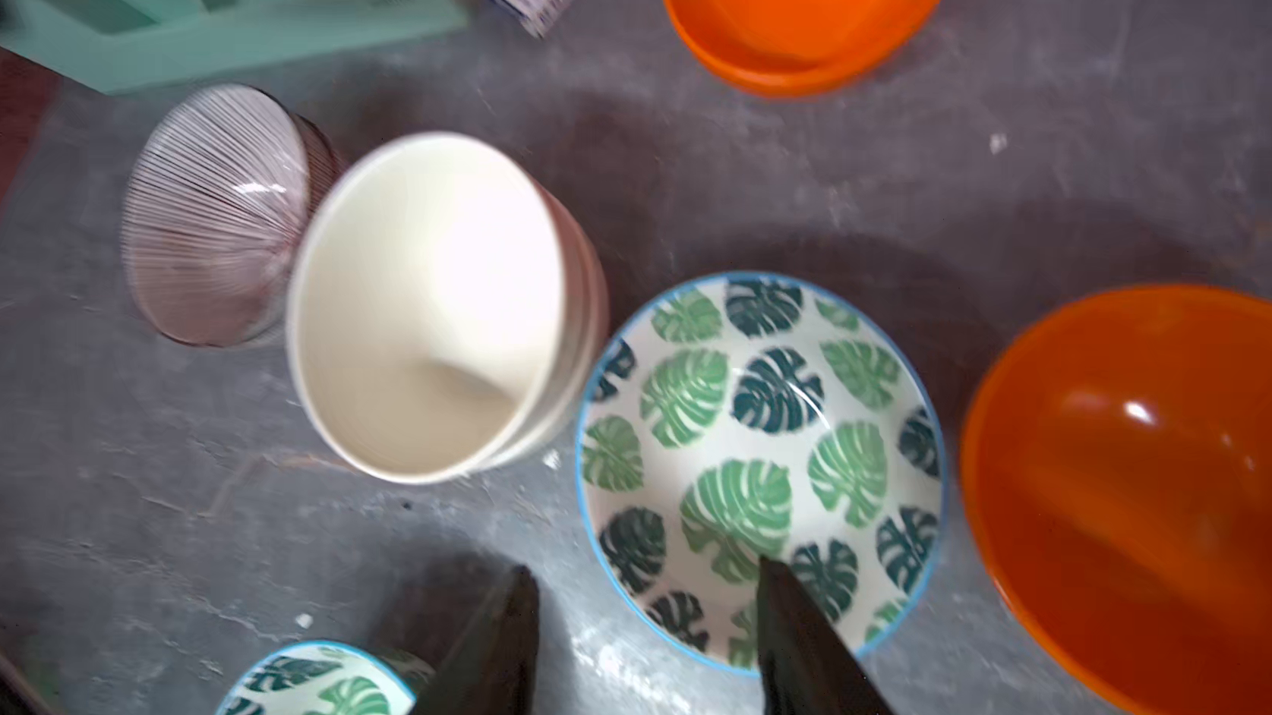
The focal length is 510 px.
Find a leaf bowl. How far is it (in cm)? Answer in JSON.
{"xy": [762, 432], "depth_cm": 21.5}
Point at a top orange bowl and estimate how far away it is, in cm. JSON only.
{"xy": [1172, 438], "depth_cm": 17.6}
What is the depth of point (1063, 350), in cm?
16.3
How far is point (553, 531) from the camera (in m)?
0.241
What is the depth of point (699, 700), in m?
0.212
